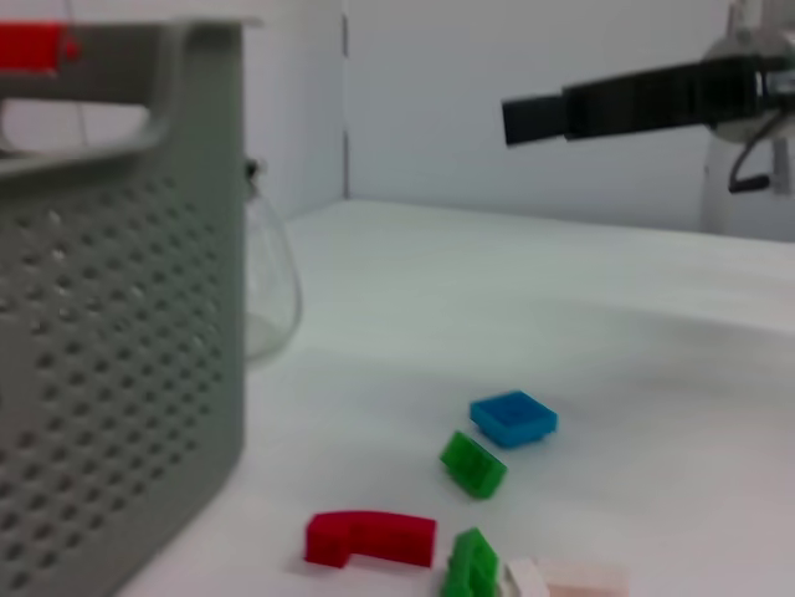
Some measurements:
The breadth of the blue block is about 4 centimeters.
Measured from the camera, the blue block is 37 centimeters away.
